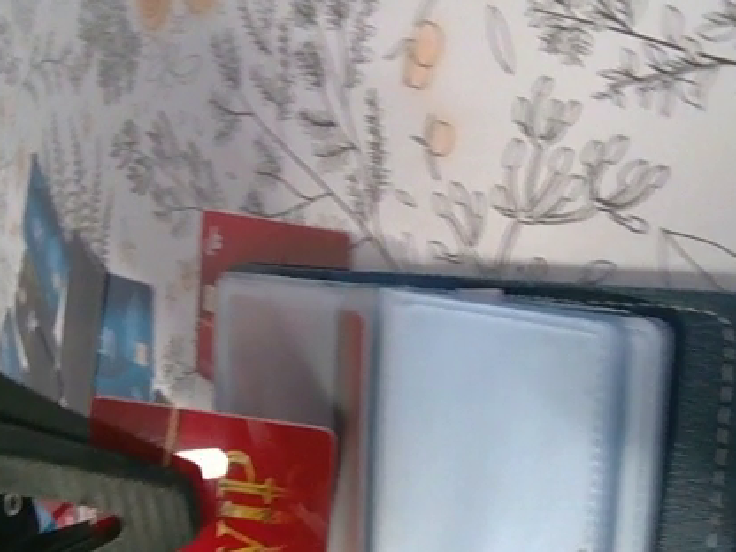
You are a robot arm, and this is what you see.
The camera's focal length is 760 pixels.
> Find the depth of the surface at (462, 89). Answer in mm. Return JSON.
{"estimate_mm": 152}
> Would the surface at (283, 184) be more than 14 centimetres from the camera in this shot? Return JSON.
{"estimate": true}
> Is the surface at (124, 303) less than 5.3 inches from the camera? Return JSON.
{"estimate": false}
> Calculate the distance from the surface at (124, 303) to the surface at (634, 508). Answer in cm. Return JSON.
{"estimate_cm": 24.8}
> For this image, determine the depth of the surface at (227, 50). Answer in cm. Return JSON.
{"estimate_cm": 23.6}
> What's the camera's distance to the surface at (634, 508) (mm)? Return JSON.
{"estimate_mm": 107}
